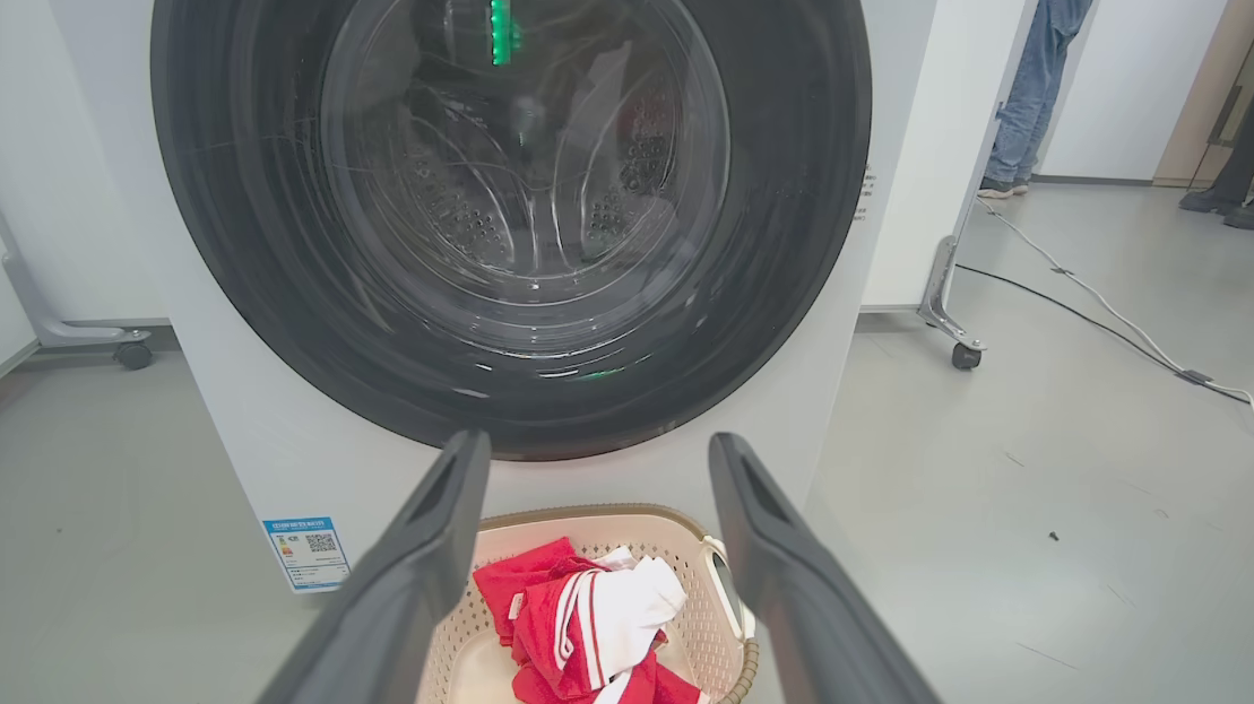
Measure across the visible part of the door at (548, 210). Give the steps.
Actual size ≈ 47.0 cm
Edge pixels: (180, 210), (853, 210)
Size in the image = 853 - 180 = 673 px
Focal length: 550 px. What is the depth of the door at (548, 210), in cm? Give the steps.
Distance from the camera = focal length * actual size / size in the image = 550 * 47.0 / 673 = 38.4 cm
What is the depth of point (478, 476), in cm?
9.6
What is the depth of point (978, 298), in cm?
152.5
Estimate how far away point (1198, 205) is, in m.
2.719
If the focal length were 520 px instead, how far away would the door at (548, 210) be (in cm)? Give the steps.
Distance from the camera = focal length * actual size / size in the image = 520 * 47.0 / 673 = 36.3 cm
